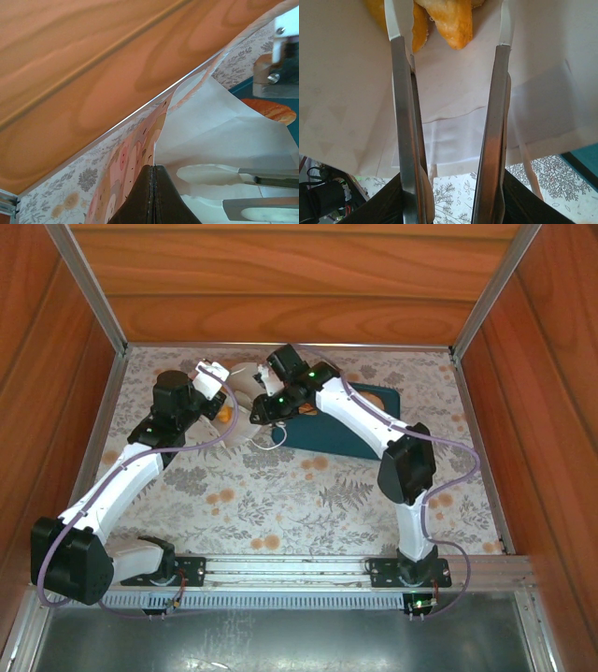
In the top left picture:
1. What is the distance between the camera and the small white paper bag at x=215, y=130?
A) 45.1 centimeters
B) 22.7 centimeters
B)
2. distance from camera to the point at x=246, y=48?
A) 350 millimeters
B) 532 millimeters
B)
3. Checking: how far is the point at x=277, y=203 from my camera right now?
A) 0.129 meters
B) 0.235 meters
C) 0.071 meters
A)
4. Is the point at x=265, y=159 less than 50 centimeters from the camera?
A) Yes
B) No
A)
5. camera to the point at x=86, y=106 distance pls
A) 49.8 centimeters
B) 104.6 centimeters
A)
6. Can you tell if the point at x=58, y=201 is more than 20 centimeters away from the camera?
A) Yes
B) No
A)
